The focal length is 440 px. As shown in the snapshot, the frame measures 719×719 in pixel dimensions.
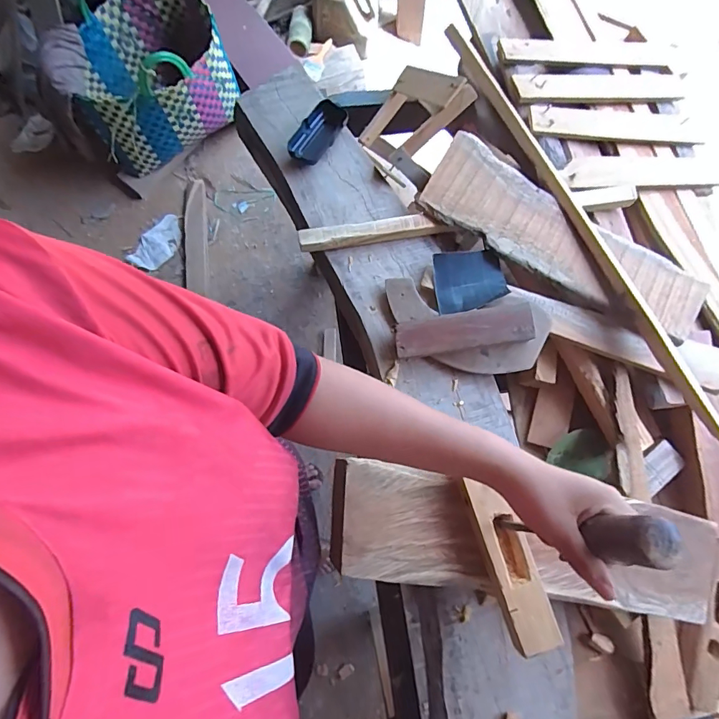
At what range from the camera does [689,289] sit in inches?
24.63

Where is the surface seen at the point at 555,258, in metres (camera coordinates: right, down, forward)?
(0.278, -0.143, 0.621)

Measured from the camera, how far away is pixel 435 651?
53.8 centimetres

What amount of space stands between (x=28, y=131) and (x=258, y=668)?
199.3 centimetres

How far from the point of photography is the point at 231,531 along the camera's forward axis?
0.241 meters

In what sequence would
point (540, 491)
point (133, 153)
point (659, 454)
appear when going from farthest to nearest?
point (133, 153) > point (659, 454) > point (540, 491)

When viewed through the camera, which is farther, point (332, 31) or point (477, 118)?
point (332, 31)

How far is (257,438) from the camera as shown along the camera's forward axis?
0.277m

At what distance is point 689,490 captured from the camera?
621mm

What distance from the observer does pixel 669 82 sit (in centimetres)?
80.4

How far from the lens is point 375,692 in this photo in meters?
1.213

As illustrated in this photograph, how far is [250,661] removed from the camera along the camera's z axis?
0.782 ft

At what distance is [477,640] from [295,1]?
1936 mm

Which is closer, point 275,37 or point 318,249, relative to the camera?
point 318,249

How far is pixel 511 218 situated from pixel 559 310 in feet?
0.497

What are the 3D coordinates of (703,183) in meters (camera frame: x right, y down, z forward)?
(0.576, -0.294, 0.740)

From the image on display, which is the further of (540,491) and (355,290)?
(355,290)

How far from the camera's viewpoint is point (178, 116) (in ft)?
4.346

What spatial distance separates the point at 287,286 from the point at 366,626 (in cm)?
107.7

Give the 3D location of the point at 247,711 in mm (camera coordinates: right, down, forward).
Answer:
(-59, 185, 225)

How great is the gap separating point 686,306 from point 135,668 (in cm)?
73.1

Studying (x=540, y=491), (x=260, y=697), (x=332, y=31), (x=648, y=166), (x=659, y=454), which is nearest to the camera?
(x=260, y=697)

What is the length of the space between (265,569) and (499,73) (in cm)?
89.4
